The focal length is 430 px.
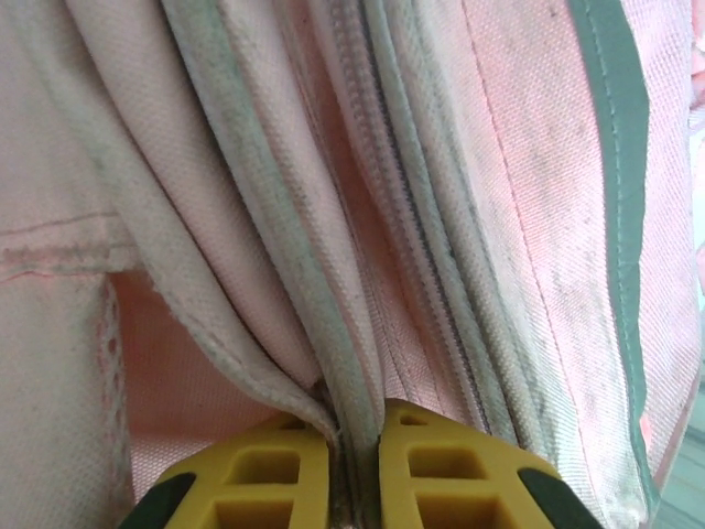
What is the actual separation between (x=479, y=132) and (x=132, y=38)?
69 millimetres

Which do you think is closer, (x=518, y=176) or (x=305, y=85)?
(x=305, y=85)

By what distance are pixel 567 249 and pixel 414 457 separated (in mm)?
76

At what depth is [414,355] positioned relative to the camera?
0.339 feet

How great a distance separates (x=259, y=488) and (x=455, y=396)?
59 millimetres

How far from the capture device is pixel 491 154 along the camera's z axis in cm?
9.9

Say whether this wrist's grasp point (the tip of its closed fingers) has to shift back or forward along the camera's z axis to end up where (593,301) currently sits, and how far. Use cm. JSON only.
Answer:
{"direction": "forward", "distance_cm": 3.1}

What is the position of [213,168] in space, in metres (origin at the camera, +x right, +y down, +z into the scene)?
(-0.022, -0.016, 0.071)

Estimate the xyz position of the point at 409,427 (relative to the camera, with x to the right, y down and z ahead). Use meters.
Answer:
(0.011, 0.030, 0.077)

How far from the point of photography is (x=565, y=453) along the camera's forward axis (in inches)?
4.65

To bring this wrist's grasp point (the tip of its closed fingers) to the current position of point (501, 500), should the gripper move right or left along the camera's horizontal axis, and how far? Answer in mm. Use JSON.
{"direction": "right", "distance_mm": 20}

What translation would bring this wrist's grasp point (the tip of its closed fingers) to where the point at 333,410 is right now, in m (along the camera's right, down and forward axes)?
(-0.004, -0.007, -0.014)

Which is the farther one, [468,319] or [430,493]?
[468,319]

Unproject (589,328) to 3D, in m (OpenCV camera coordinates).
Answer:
(0.072, 0.020, 0.126)

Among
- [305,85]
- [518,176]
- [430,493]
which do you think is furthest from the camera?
[518,176]

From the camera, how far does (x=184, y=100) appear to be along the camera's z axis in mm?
69

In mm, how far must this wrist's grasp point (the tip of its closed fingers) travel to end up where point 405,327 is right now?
24

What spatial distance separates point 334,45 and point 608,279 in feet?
0.340

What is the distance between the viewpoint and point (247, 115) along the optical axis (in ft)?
0.218

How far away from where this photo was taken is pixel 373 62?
77 millimetres

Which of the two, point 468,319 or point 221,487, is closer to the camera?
point 221,487

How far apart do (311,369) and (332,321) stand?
0.012 m

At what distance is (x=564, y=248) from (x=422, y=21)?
72 millimetres

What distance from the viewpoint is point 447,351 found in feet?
0.329

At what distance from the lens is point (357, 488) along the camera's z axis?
0.078 m

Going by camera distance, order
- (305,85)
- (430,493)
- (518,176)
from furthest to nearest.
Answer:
(518,176)
(305,85)
(430,493)

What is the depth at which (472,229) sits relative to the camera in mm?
91
